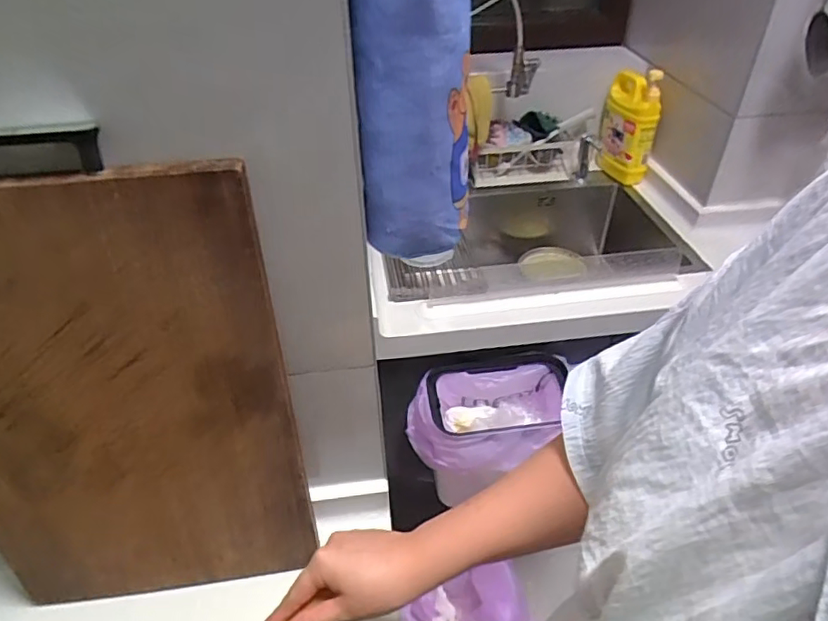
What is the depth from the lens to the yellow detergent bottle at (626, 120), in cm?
127.1
